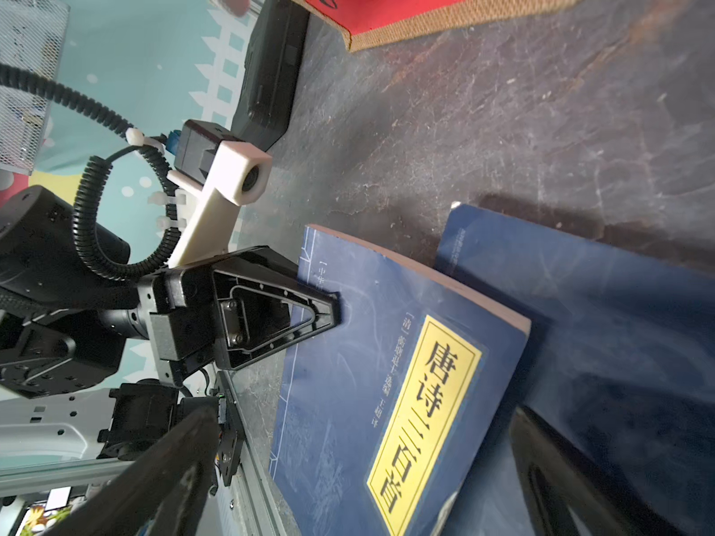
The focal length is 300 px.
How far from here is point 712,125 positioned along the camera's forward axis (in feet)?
0.284

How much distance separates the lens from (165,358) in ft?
0.576

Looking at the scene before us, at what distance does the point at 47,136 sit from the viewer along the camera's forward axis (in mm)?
563

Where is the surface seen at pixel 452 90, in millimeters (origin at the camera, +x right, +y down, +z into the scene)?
(60, -103, 183)

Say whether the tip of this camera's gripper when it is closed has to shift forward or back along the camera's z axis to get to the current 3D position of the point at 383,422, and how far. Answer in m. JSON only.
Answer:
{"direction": "forward", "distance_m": 0.046}

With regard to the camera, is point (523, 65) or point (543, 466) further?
point (523, 65)

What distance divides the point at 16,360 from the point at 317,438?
21.1 cm

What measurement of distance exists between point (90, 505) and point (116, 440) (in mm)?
434

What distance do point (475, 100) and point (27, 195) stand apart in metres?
0.277

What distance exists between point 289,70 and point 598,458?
1.838 feet

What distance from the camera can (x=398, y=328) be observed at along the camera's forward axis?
13.7 centimetres

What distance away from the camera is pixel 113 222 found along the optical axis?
0.629 metres

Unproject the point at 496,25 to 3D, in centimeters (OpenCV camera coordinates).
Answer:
(7.8, -12.7, 16.3)

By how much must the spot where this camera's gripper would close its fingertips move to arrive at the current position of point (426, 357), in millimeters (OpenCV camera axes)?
(25, -14, 27)

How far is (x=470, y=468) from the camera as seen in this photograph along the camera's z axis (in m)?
0.120

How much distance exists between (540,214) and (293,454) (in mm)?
205

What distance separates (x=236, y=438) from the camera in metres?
0.403

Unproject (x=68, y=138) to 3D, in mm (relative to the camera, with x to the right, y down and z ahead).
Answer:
(-547, -229, 578)

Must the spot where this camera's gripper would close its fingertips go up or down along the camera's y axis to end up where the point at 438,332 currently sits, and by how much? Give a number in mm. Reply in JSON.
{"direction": "up", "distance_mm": 24}

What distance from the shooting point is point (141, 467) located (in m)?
0.072

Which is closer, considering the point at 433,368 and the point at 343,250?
the point at 433,368

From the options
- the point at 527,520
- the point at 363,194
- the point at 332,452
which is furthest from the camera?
the point at 363,194

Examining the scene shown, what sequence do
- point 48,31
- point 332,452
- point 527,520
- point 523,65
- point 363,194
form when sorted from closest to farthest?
point 527,520, point 523,65, point 332,452, point 363,194, point 48,31

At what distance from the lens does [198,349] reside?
0.186 meters

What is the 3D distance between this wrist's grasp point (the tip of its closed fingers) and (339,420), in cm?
8.3

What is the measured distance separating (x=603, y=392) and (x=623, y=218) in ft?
0.182
